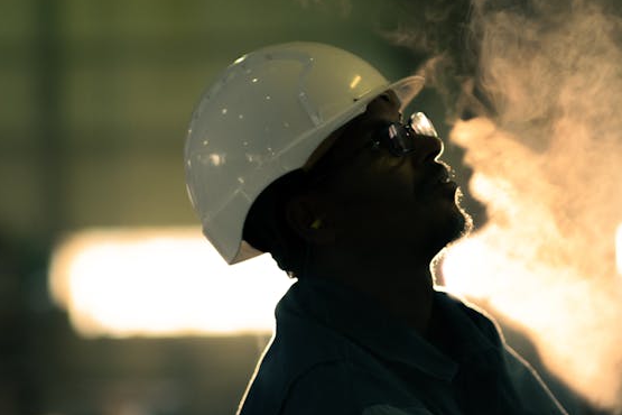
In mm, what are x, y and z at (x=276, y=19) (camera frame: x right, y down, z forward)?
(-281, -1515, 10394)

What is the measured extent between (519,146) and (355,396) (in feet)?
3.80

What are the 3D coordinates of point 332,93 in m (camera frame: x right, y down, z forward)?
(0.03, -0.14, 1.54)

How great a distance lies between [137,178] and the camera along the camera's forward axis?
33.8 ft

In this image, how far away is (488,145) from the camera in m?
2.28

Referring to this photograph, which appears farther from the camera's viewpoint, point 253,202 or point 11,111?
point 11,111

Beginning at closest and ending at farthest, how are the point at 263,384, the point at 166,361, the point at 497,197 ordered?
the point at 263,384, the point at 497,197, the point at 166,361

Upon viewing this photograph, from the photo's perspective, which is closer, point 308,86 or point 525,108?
point 308,86

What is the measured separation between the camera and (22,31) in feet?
34.0

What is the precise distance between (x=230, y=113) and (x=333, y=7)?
924 cm

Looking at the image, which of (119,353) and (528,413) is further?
(119,353)

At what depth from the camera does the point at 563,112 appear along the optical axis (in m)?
2.57

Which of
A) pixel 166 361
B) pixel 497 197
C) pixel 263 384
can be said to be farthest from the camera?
pixel 166 361

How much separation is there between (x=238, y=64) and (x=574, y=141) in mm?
1214

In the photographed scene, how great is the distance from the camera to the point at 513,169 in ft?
7.73

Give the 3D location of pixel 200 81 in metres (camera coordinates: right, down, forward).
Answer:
(-0.90, -1.02, 10.42)

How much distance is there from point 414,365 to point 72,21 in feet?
30.6

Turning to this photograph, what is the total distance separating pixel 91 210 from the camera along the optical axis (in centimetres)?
1029

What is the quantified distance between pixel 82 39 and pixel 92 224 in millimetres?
1504

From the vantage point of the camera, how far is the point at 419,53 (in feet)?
31.6

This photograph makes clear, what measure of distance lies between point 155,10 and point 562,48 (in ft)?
26.6

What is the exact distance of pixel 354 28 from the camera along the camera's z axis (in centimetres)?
1028

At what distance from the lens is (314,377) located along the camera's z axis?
53.0 inches
